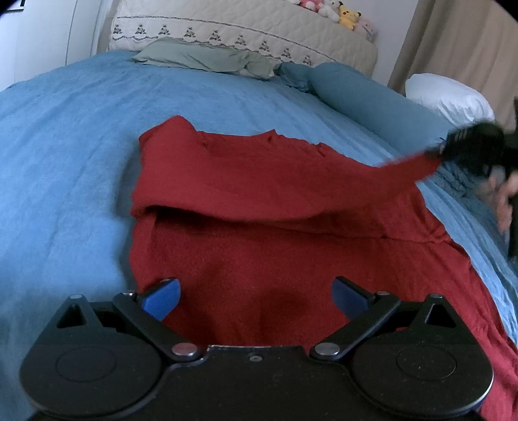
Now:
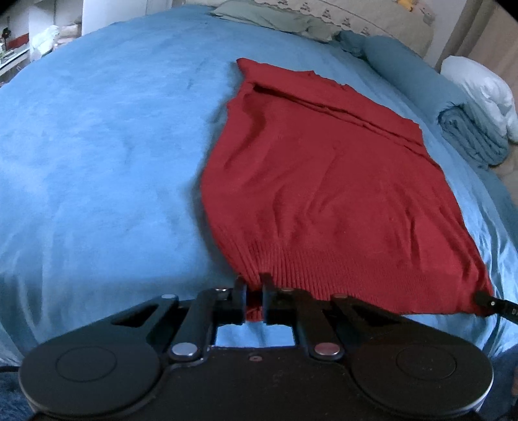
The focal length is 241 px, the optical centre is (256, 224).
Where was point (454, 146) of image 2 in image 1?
[443, 189]
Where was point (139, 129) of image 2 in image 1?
out of view
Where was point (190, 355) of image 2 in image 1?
on the gripper
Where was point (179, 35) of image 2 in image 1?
[77, 96]
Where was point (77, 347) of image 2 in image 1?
on the gripper
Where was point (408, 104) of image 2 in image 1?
[385, 148]
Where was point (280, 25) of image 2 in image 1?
[213, 65]
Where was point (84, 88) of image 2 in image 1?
out of view
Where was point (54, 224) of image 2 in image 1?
out of view
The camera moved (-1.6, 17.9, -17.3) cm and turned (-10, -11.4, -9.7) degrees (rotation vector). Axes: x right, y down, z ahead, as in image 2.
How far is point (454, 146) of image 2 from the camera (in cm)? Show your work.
Same point in image 1: (443, 189)
Lens distortion: too large to triangulate
Depth by eye ≈ 57.0 cm
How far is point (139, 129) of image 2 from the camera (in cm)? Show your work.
Same point in image 1: out of view, so can't triangulate
Depth by eye ≈ 22.6 cm
